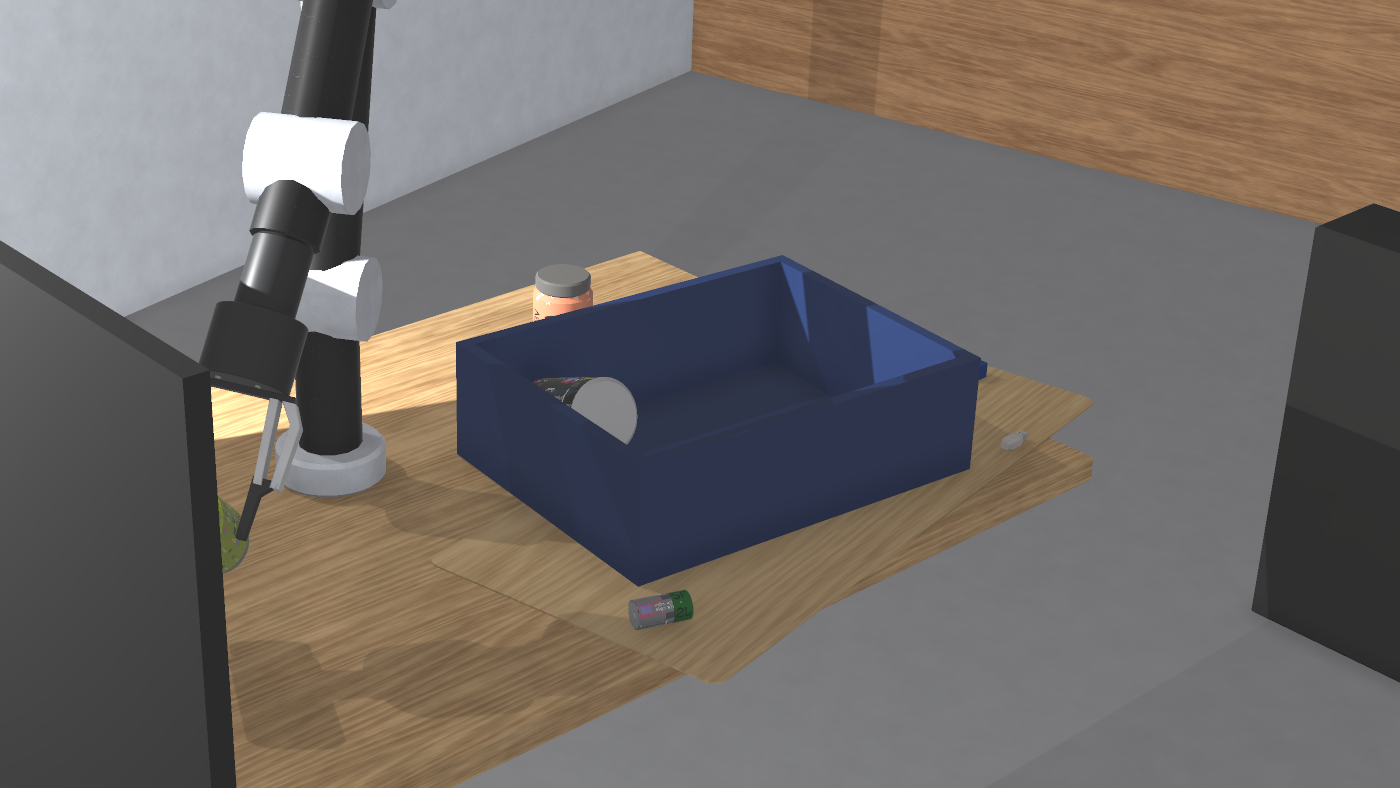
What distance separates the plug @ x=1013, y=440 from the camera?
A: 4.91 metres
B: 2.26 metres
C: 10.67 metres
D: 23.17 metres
B
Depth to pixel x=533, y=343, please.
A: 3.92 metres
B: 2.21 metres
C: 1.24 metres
B
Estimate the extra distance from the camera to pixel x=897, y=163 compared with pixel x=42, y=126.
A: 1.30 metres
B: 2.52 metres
A
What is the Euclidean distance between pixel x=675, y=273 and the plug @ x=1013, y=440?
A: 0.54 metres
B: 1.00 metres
A
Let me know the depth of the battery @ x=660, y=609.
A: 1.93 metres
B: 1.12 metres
A
